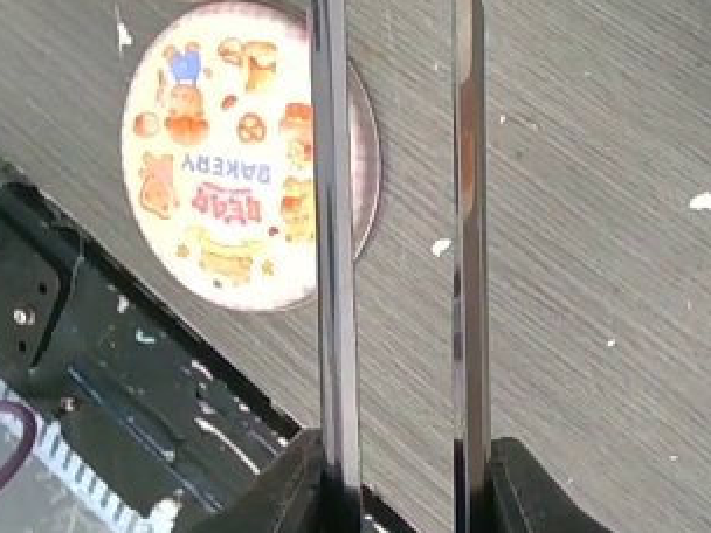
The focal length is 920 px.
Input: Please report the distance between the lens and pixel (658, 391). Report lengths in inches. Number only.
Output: 13.3
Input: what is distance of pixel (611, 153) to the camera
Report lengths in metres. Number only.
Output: 0.334
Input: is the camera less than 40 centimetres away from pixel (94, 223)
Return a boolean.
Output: false
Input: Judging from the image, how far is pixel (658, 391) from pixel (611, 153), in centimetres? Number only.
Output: 9.1
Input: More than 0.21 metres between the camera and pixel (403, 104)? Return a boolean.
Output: true
